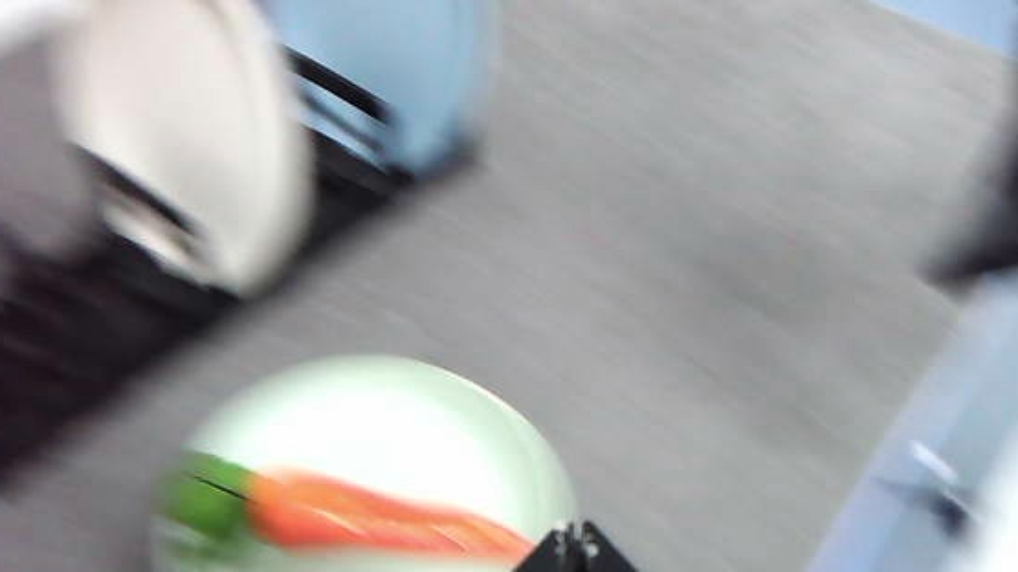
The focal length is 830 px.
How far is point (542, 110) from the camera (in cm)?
69.8
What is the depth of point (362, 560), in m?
0.444
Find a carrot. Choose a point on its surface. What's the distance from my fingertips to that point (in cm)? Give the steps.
Where the fingertips would meet: pixel (574, 550), depth ≈ 13.3 cm
Carrot: pixel (298, 508), depth ≈ 42.2 cm
Forward = object depth - fingertip depth = 42.2 - 13.3 = 28.9 cm
Right of the fingertips ≈ -14.0 cm
Down from the fingertips ≈ 3.7 cm
Distance = sqrt(forward^2 + right^2 + down^2) = sqrt(28.9^2 + (-14.0)^2 + 3.7^2) = 32.3 cm
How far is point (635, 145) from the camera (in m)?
0.676
